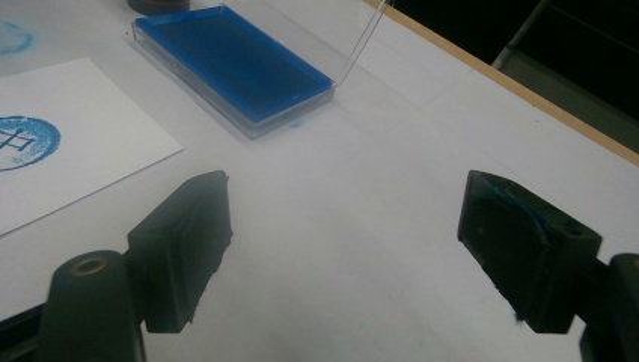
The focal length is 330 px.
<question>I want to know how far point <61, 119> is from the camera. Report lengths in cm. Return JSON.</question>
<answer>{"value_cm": 18.4}</answer>
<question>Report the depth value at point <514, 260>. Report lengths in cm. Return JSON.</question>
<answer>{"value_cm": 7.7}</answer>
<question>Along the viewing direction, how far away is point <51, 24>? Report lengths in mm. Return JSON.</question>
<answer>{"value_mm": 236}</answer>
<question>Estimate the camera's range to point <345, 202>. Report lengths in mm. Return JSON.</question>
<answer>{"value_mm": 201}</answer>
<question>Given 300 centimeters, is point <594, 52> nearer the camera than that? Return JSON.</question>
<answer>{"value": true}</answer>
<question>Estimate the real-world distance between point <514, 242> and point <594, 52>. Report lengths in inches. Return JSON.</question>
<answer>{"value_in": 66.6}</answer>
